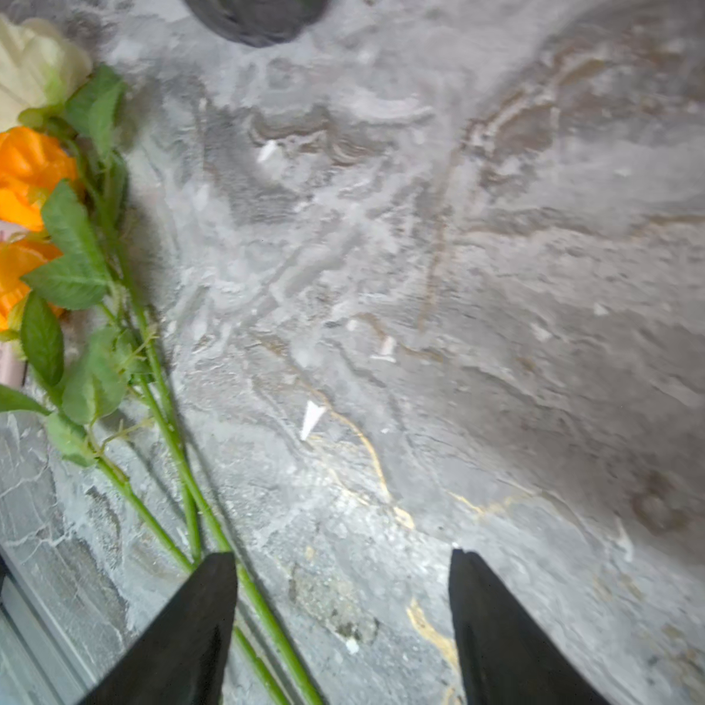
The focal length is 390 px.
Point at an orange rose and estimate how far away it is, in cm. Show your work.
Position in the image: (21, 165)
Endpoints: (6, 220), (37, 132)
Size in the image = sqrt((37 - 6)^2 + (220 - 132)^2) = 93 px
Actual size: about 5.8 cm
Distance = focal length * actual size / size in the image = 390 * 5.8 / 93 = 24.3 cm
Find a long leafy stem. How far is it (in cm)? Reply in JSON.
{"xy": [115, 371], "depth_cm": 24.2}
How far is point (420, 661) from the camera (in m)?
0.16
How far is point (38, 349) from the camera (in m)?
0.26
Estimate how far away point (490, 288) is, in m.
0.15
